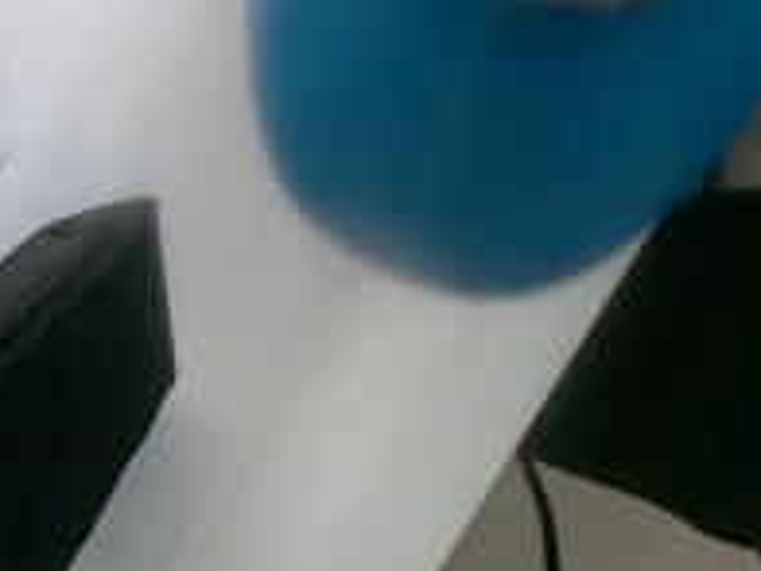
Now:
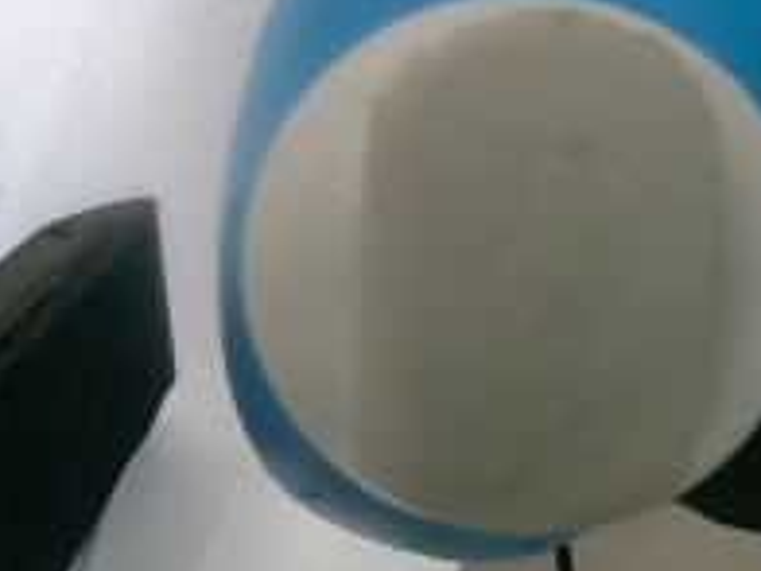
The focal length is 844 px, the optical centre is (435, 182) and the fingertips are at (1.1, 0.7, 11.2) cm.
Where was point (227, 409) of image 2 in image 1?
[223, 385]
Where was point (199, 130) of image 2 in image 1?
[215, 97]
